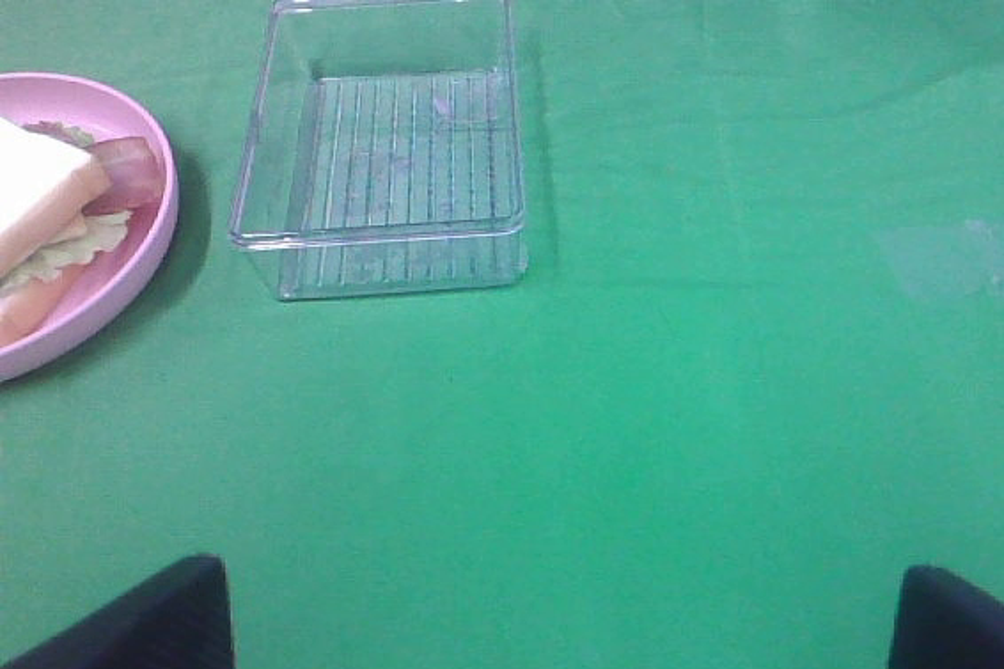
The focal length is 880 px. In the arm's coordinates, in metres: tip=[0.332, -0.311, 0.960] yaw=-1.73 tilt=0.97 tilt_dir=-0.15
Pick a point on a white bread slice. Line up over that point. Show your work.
White bread slice: pixel (48, 178)
Where the gripper would land: below the picture
Error right in the picture ≈ -0.246 m
Error up in the picture ≈ 0.292 m
Picture right, in the arm's axes = (cos(yaw), sin(yaw)) = (cos(-1.73), sin(-1.73)) = (-0.159, -0.987)
Picture up, in the arm's axes = (-sin(yaw), cos(yaw)) = (0.987, -0.159)
Move = error right * picture right + error up * picture up = -0.246 * (-0.159, -0.987) + 0.292 * (0.987, -0.159) = (0.327, 0.196) m
Goal = tip + move = (0.332, -0.311) + (0.327, 0.196) = (0.659, -0.115) m
Distance to move = sqrt(0.327^2 + 0.196^2) = 0.381 m
Lined up before moving (within 0.02 m)? 0.381 >= 0.02, so no
